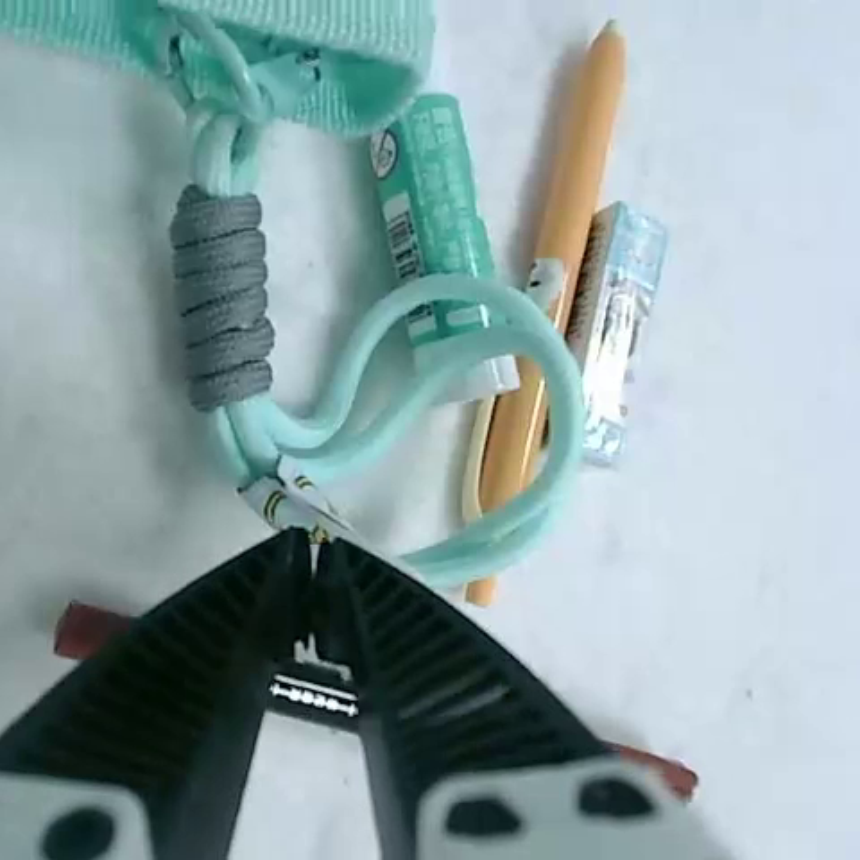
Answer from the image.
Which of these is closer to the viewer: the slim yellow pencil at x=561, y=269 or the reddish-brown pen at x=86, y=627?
The reddish-brown pen

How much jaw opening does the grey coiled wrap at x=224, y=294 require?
Approximately 1.5 cm

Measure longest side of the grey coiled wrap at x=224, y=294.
Approximately 3.3 cm

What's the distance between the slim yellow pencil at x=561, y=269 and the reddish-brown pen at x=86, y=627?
Approximately 11.8 cm

